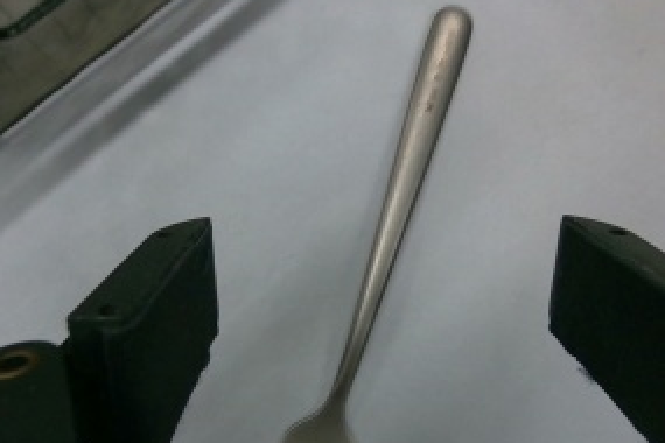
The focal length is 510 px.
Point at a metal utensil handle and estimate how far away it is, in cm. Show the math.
Position in the image: (446, 43)
Edge pixels: (337, 399), (457, 9)
Size in pixels = √((457 - 337)² + (399 - 9)²) = 408 px
Actual size ≈ 12.7 cm
Distance from the camera = focal length · actual size / size in pixels = 510 · 12.7 / 408 = 15.9 cm
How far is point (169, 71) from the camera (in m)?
0.157
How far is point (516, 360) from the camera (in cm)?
14.9
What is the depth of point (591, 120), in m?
0.162
